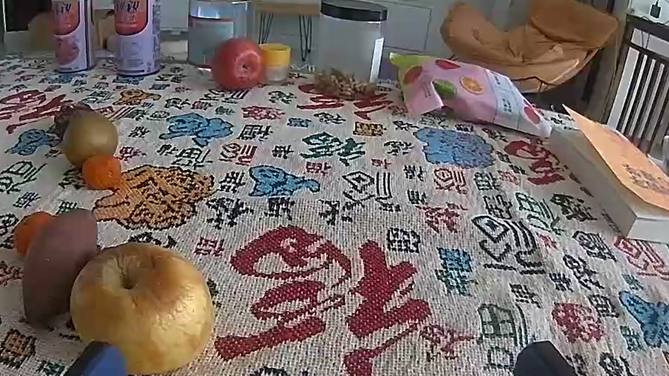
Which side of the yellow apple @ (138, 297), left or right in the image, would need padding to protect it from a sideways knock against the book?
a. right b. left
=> a
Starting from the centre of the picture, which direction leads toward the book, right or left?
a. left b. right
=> b
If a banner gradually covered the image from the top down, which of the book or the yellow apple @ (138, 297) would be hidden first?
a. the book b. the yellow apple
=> a
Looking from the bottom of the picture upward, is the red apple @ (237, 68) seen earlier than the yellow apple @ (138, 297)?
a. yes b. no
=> b
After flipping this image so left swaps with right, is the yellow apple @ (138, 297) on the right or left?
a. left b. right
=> b
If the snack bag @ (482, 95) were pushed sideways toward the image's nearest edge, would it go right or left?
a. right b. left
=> a
